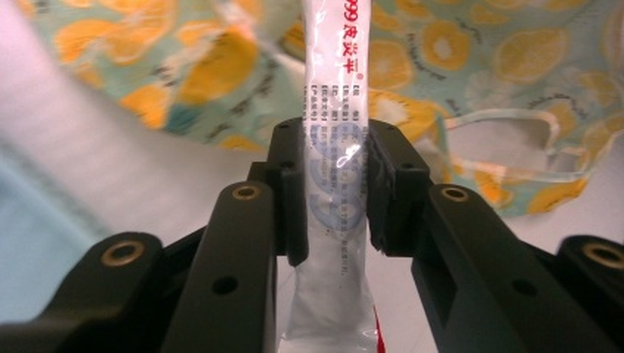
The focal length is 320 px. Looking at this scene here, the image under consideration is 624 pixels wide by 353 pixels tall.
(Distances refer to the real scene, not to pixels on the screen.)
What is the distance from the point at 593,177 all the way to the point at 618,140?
0.049 m

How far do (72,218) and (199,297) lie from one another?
0.182 metres

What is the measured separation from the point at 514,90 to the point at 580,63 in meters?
0.045

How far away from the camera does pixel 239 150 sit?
0.215 m

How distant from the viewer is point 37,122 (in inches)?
7.70

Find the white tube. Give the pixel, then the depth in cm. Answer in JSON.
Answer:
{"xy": [334, 169], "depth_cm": 9.2}

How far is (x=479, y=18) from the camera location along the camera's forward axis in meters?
0.275

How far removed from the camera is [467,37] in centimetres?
27.0

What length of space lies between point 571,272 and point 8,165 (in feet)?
0.853

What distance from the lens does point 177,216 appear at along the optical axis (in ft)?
0.645

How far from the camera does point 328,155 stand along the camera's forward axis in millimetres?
90

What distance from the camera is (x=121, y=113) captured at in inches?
8.13

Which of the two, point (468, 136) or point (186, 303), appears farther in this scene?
point (468, 136)

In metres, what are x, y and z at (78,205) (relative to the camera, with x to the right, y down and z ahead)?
(-0.138, 0.017, 0.187)

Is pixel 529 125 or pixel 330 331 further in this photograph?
pixel 529 125

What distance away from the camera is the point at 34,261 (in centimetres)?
17.5

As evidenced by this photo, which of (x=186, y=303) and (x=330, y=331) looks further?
(x=330, y=331)

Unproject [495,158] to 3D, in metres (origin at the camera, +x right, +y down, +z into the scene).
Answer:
(0.145, -0.015, 0.252)
